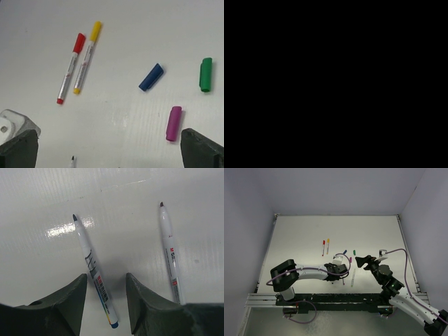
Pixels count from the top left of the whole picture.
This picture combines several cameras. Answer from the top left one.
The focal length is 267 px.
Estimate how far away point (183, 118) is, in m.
0.32
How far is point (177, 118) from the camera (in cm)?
31.4
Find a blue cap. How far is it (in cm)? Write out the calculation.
Position in the image: (151, 77)
Endpoints: (142, 90), (161, 66)
Apparent size = sqrt((161 - 142)**2 + (90 - 66)**2) = 31 px
True size ~ 4.1 cm
Depth = focal length * true size / apparent size = 267 * 4.1 / 31 = 35.3 cm
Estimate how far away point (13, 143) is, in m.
0.12
